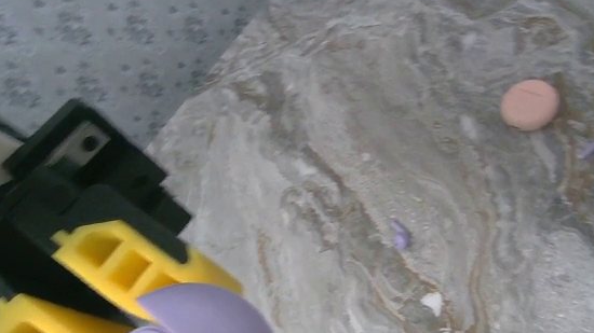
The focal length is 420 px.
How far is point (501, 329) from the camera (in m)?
0.343
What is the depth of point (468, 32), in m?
0.467
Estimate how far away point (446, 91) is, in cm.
45.2
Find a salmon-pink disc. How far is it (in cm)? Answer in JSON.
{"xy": [530, 101], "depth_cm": 38.1}
